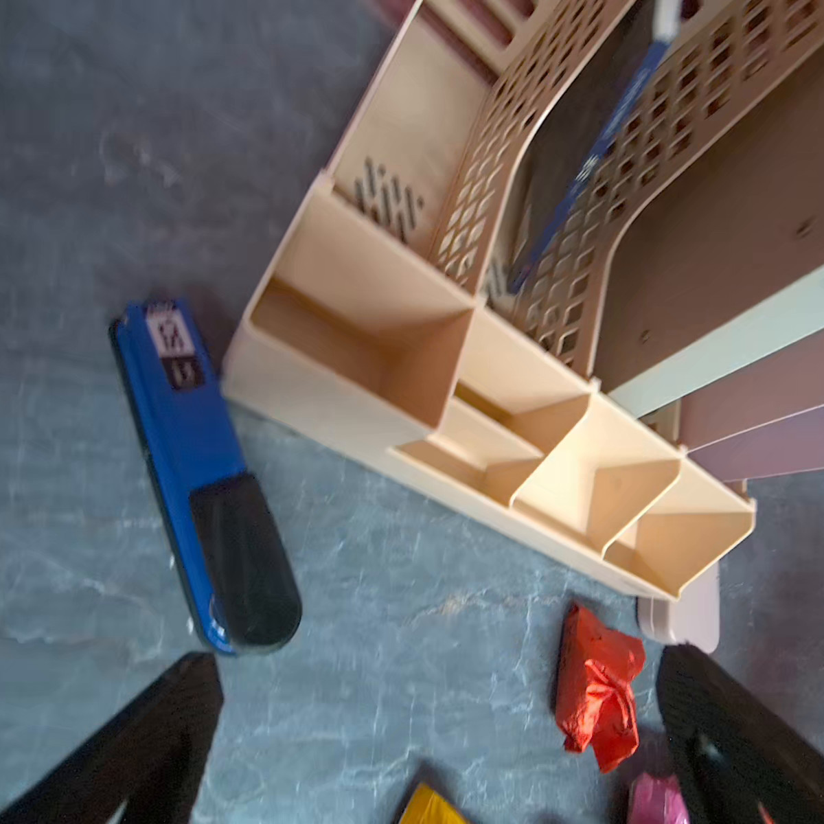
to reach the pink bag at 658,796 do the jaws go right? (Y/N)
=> Y.
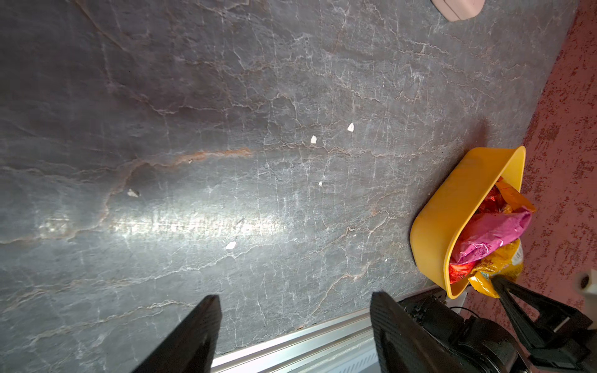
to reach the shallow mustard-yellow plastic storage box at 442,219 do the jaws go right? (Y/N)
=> Y.
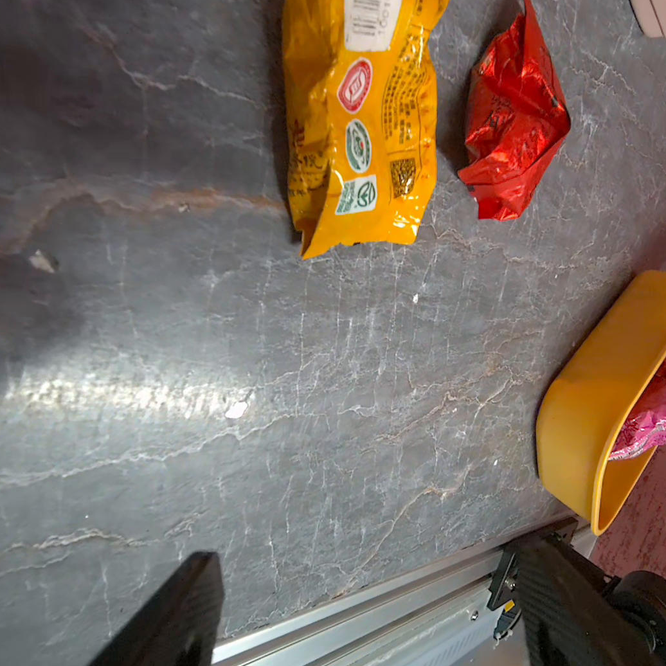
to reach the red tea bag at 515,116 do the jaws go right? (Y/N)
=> Y.
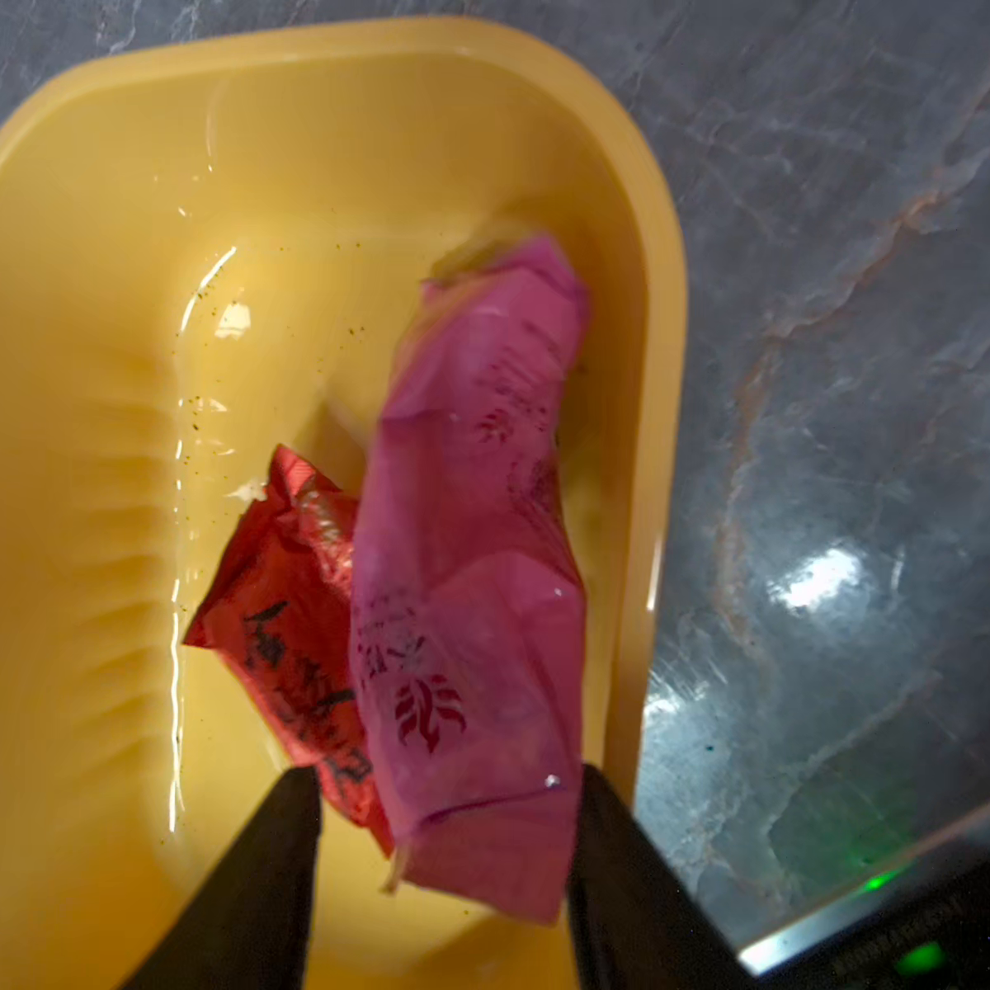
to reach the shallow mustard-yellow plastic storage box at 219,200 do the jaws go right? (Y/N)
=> N.
